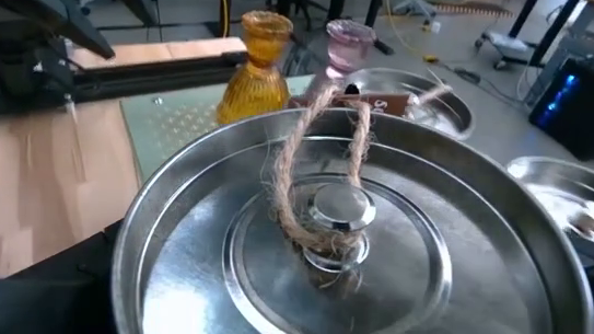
Input: Where does the metal tin at (468, 268) sit, left or right, with respect to the gripper? Tell me briefly.
Output: To reach the metal tin at (468, 268), the hand has to go right.
